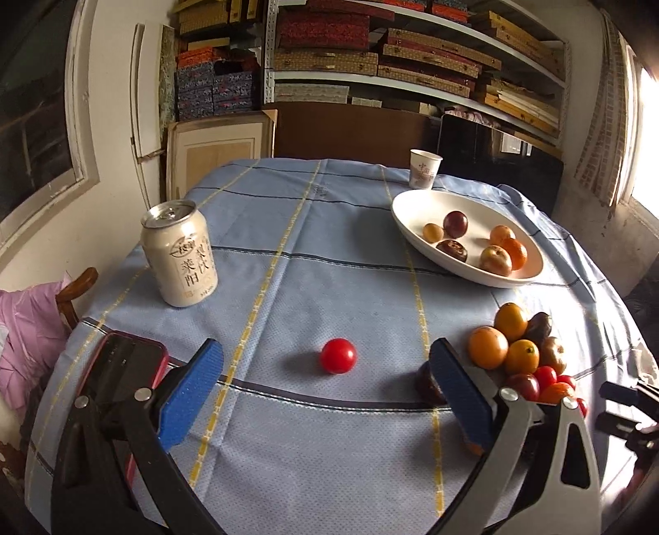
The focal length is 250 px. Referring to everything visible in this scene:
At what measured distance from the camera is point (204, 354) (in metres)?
0.094

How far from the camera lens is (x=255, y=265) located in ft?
0.917

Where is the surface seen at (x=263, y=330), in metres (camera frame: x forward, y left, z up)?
(0.212, 0.054, -0.051)

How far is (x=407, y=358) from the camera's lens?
19.7 cm

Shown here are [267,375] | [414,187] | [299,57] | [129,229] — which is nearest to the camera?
[267,375]

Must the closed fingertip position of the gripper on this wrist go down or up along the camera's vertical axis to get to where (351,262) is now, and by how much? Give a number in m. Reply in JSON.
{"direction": "up", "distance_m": 0.044}

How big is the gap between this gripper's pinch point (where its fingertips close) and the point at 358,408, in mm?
75

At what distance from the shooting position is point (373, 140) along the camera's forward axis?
3.932 ft

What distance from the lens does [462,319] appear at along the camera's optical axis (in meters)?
0.232

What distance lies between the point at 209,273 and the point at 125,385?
0.439 feet

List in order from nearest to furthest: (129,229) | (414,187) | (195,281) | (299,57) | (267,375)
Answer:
(267,375) → (195,281) → (414,187) → (299,57) → (129,229)

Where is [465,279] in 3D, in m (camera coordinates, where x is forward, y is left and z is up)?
(0.282, -0.174, -0.011)

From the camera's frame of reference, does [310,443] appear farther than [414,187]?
No

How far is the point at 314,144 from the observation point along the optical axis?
1223 mm

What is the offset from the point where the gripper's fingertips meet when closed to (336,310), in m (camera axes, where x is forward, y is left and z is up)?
(0.106, -0.010, -0.002)

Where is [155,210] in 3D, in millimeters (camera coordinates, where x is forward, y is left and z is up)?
(191, 157, 56)

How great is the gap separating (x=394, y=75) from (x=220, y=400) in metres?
1.451

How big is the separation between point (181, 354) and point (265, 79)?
4.579 feet

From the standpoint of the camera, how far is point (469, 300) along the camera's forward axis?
254mm

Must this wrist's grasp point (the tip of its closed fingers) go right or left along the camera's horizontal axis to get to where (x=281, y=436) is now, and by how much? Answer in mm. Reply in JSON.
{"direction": "left", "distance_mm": 29}

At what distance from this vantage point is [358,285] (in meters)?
0.264

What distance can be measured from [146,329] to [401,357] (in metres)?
0.233

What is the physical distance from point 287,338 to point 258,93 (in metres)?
1.434

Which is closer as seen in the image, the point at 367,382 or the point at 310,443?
the point at 310,443

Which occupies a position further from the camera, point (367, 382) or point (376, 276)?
point (376, 276)

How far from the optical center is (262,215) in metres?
0.369

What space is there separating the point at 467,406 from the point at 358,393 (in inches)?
4.44
